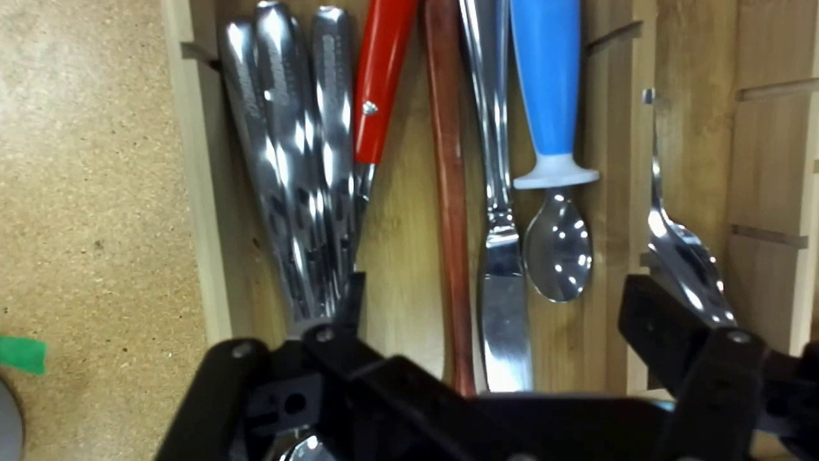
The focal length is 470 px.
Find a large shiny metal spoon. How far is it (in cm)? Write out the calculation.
Location: (555, 242)
Endpoints: (557, 189), (557, 301)
Apparent span = 301 - 189 = 112 px
Actual span: about 4.2 cm
Depth = focal length * actual span / apparent span = 470 * 4.2 / 112 = 17.6 cm
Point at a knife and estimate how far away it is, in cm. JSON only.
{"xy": [504, 360], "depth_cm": 18.0}
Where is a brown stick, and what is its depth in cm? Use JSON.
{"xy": [442, 20], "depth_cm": 15.9}
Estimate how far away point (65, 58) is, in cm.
27.4
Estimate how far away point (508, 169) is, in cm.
17.2
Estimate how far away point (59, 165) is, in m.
0.283
